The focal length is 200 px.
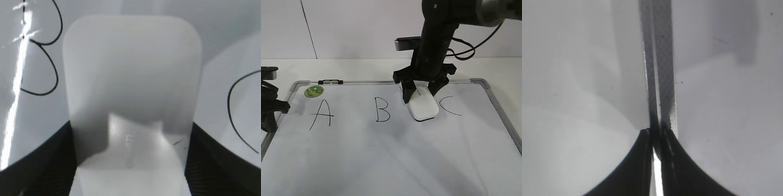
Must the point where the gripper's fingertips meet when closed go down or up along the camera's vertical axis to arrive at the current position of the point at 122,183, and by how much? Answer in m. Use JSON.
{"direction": "down", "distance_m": 0.031}

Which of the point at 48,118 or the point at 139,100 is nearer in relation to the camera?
the point at 139,100

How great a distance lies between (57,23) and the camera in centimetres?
17.2

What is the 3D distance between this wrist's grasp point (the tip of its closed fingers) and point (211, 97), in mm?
95

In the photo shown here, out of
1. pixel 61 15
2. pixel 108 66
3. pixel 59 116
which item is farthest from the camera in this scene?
pixel 59 116

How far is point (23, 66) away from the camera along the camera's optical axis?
184 millimetres

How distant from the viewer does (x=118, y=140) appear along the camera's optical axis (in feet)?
0.363

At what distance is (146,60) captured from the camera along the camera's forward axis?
10.0 cm

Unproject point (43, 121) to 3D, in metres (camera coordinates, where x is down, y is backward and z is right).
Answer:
(0.031, -0.203, -0.088)

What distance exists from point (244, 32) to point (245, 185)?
0.446 ft

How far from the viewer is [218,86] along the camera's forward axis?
0.175m

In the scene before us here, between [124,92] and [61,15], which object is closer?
[124,92]

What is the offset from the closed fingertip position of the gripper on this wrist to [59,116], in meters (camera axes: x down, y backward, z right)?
(0.000, -0.078, -0.070)

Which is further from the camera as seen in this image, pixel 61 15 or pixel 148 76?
pixel 61 15

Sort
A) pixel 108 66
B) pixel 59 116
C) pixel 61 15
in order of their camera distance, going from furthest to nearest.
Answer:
pixel 59 116, pixel 61 15, pixel 108 66

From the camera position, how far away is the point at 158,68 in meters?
0.101

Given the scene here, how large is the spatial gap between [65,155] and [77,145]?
0.052 ft

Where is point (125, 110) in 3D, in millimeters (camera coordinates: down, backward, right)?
(11, -105, -3)

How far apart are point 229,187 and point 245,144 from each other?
0.484ft

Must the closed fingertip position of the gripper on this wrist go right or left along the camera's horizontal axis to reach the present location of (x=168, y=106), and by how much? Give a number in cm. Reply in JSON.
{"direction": "right", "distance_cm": 2.1}

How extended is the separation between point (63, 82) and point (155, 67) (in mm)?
114

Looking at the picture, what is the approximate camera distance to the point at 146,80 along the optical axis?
10.2cm

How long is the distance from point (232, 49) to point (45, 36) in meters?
0.158

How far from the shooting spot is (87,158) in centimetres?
11.4

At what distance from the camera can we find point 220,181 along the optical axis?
7.0cm

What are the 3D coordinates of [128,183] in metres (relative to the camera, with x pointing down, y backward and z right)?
(0.056, -0.121, -0.002)
